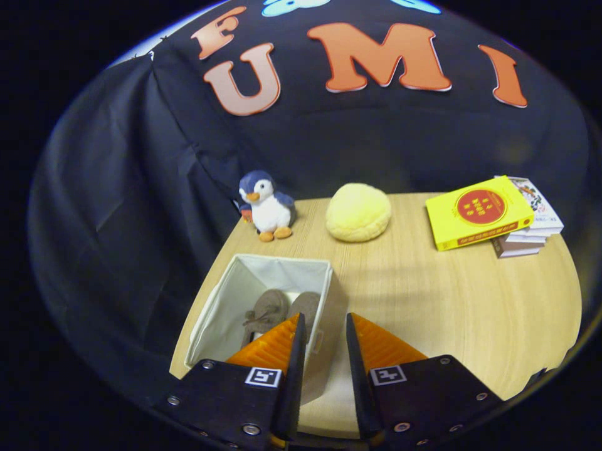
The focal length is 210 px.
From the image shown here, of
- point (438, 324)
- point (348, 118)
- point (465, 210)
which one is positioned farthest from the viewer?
point (348, 118)

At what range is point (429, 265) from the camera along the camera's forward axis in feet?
1.280

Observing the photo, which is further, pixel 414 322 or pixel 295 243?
pixel 295 243

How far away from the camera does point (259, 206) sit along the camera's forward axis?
0.577 meters

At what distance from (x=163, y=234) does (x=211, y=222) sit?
263 mm

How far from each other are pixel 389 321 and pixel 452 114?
2.079 feet

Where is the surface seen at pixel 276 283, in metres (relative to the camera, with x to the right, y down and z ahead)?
(-0.051, 0.134, 0.403)

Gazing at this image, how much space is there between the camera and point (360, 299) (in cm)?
39.3

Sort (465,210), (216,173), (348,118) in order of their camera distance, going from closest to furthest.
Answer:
(465,210) < (348,118) < (216,173)

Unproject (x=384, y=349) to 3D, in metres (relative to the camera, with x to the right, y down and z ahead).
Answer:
(0.042, 0.076, 0.083)

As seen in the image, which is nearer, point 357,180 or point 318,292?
point 318,292

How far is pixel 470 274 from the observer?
327 millimetres

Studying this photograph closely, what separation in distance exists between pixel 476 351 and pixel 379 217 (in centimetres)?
40.8

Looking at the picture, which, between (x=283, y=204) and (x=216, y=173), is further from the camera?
(x=216, y=173)

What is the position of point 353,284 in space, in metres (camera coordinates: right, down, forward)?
(0.115, 0.149, 0.427)

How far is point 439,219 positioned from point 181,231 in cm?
101.4

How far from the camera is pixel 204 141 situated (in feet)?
2.684

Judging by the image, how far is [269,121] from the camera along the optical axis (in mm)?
642

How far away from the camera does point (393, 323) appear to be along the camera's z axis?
325 millimetres

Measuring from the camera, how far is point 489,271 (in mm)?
308

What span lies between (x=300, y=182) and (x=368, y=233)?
1.482ft

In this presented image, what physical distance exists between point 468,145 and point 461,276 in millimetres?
445

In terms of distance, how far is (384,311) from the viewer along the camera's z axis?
353 mm
